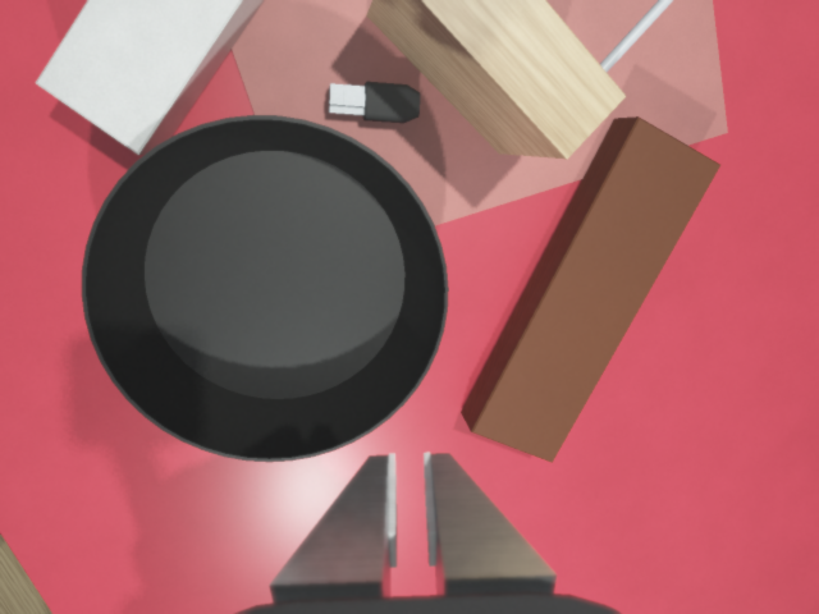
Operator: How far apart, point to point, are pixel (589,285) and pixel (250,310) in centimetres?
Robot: 15.9
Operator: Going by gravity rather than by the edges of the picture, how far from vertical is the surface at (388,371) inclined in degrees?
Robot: 21
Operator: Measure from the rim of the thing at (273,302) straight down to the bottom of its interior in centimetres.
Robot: 3.6
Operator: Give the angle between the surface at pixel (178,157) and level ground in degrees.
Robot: 71
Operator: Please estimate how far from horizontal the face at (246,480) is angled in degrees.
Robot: 0
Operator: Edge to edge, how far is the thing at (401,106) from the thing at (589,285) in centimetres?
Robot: 8.6
